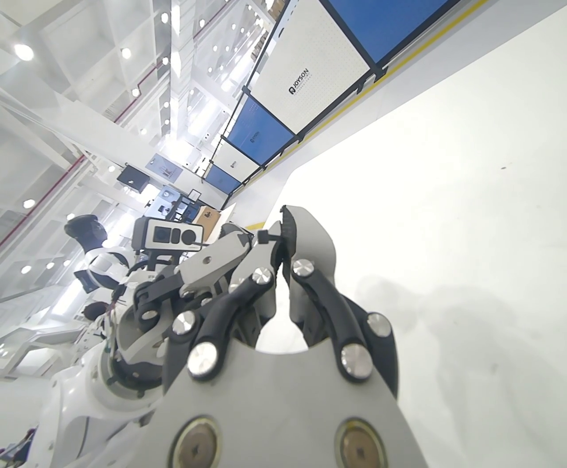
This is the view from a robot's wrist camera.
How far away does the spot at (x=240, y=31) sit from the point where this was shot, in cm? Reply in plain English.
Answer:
The distance from the camera to the spot at (x=240, y=31) is 468.9 cm.
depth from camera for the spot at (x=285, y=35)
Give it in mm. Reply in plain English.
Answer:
Seen from the camera, the spot at (x=285, y=35) lies at a depth of 1773 mm.
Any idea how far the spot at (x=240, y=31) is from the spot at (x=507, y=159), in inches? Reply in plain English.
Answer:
The spot at (x=240, y=31) and the spot at (x=507, y=159) are 255.3 in apart.
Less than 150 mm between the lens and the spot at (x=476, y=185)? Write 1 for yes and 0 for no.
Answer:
0
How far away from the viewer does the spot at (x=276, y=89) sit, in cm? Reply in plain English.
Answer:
The camera is separated from the spot at (x=276, y=89) by 224.6 cm.
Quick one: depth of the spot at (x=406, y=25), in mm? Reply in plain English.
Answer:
The spot at (x=406, y=25) sits 1490 mm from the camera.
